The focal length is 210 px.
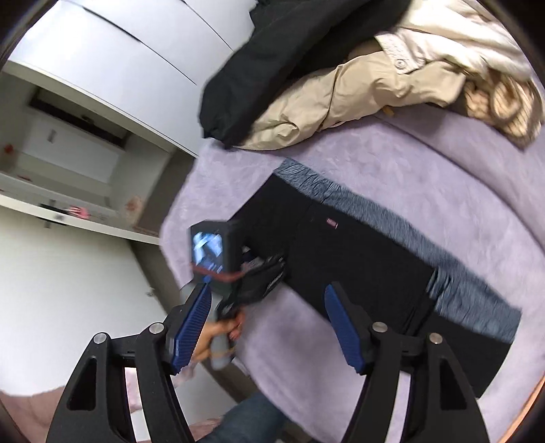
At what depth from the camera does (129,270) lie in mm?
1387

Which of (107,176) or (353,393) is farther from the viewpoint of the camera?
(107,176)

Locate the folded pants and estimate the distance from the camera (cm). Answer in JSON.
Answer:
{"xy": [358, 272], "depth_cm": 29.7}

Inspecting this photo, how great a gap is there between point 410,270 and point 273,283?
20.4 cm

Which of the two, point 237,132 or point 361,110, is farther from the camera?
point 237,132

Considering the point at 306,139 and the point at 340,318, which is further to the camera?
the point at 306,139

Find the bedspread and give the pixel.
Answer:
(442, 163)

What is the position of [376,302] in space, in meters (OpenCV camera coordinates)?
(0.164, 0.107, 0.273)

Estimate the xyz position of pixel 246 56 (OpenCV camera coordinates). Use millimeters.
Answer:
(-36, -303, 268)

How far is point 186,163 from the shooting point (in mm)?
1563

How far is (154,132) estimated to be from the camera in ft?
3.285

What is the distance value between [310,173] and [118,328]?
1.260 metres

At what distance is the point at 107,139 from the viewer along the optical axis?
2280 millimetres

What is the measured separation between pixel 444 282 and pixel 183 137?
1.411 meters

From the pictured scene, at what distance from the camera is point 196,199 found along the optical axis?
498 mm

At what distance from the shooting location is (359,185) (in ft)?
1.059

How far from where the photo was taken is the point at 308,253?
0.342 m

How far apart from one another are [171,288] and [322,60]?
1513 millimetres

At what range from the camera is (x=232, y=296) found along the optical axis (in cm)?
24.2
